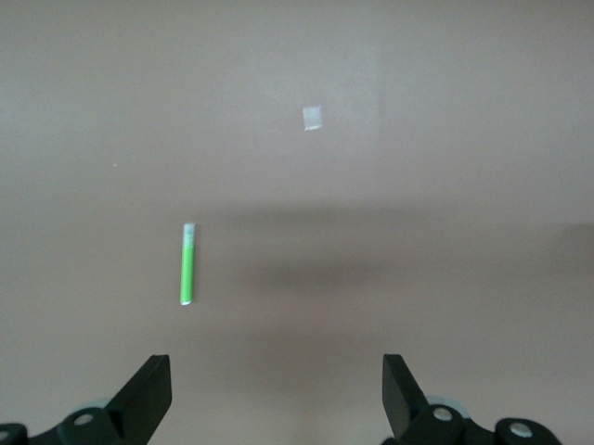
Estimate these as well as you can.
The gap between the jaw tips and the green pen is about 445 mm.
